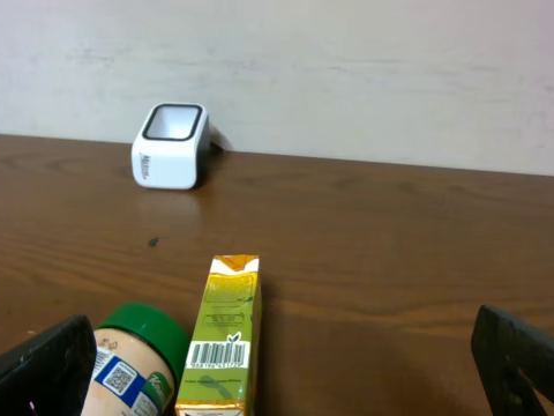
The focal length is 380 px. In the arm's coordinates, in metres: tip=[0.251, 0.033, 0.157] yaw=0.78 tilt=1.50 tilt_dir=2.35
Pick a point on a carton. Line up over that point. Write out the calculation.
Carton: at (219, 374)
Going straight down, the gripper lands: below the picture
Error right in the picture ≈ -0.033 m
Error up in the picture ≈ 0.072 m
Picture right, in the arm's axes = (cos(yaw), sin(yaw)) = (cos(0.78), sin(0.78)) = (0.711, 0.703)
Picture up, in the arm's axes = (-sin(yaw), cos(yaw)) = (-0.703, 0.711)
Move = error right · picture right + error up · picture up = -0.033 · (0.711, 0.703) + 0.072 · (-0.703, 0.711) = (-0.074, 0.028) m
New position = tip + move = (0.251, 0.033) + (-0.074, 0.028) = (0.177, 0.061) m
Distance to move = √((-0.074)² + 0.028²) = 0.079 m
Lined up before moving (within 0.02 m)? 0.079 ≥ 0.02, so no
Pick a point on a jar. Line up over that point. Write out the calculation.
Jar: at (143, 342)
Going straight down, the gripper lands: below the picture
Error right in the picture ≈ -0.080 m
Error up in the picture ≈ 0.089 m
Picture right, in the arm's axes = (cos(yaw), sin(yaw)) = (cos(0.78), sin(0.78)) = (0.711, 0.703)
Picture up, in the arm's axes = (-sin(yaw), cos(yaw)) = (-0.703, 0.711)
Move = error right · picture right + error up · picture up = -0.080 · (0.711, 0.703) + 0.089 · (-0.703, 0.711) = (-0.119, 0.007) m
New position = tip + move = (0.251, 0.033) + (-0.119, 0.007) = (0.132, 0.040) m
Distance to move = √((-0.119)² + 0.007²) = 0.119 m
Lined up before moving (within 0.02 m)? 0.119 ≥ 0.02, so no
